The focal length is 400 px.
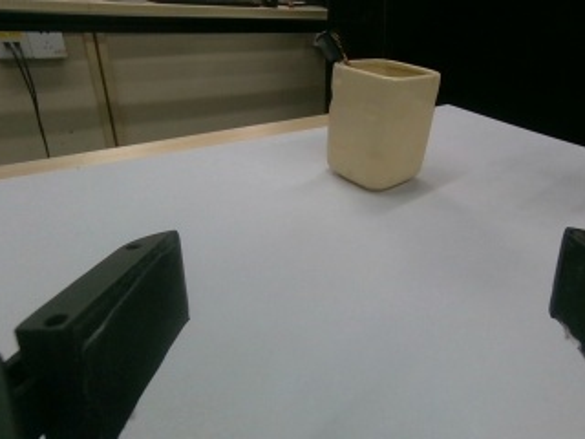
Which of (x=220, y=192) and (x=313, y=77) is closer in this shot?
(x=220, y=192)

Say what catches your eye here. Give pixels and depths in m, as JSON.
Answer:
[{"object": "cup", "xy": [382, 119], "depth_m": 0.342}]

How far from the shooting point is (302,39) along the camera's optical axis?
172.8cm

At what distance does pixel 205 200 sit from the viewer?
0.36m

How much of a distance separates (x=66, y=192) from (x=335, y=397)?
0.966 feet

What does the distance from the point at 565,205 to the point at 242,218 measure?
0.32m

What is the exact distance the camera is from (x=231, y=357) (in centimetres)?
21.2

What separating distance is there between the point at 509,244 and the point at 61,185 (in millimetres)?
393

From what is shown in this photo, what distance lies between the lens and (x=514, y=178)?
43.1 cm

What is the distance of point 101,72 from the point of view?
4.433 feet

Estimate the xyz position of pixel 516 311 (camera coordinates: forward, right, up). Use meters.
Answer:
(0.245, 0.146, -0.060)

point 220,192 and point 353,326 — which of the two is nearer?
point 353,326

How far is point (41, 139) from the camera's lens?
1321 mm

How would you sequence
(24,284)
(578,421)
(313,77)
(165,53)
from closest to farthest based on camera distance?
(578,421) → (24,284) → (165,53) → (313,77)

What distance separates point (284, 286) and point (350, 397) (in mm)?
89

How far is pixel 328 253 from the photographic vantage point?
0.971ft

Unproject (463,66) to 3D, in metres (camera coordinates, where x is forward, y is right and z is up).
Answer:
(1.096, 0.493, 0.441)

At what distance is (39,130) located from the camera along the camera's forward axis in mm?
1310
